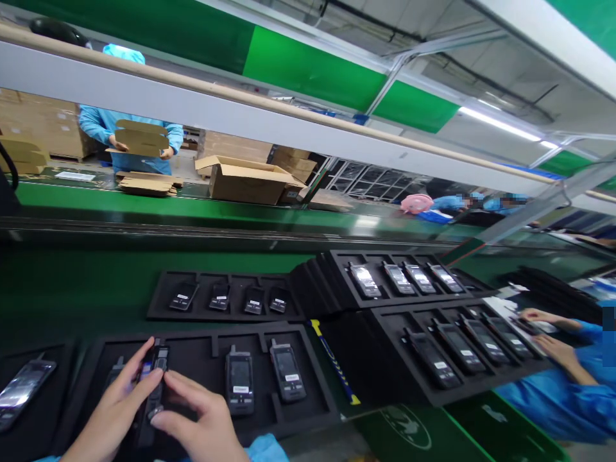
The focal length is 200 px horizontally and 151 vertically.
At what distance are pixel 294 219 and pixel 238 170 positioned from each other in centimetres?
76.3

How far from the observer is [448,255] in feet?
3.219

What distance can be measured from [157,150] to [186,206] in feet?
1.592

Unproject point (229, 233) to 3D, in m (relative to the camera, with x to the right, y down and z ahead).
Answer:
(-0.392, 0.022, 0.986)

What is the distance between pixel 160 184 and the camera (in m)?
1.084

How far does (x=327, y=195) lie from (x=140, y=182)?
1412 millimetres

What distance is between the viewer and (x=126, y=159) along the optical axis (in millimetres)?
1035

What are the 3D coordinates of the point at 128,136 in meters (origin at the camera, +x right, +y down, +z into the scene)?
(-0.970, -0.708, 0.865)

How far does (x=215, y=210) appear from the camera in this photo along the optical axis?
1169mm

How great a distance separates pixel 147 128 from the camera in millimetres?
891

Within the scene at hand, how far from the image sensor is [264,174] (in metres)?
1.199

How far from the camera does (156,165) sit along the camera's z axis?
1.215m

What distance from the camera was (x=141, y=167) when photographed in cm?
110.8

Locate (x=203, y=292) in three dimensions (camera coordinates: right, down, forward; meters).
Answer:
(-0.326, 0.266, 0.593)

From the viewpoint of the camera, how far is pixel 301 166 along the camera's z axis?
3.824 m
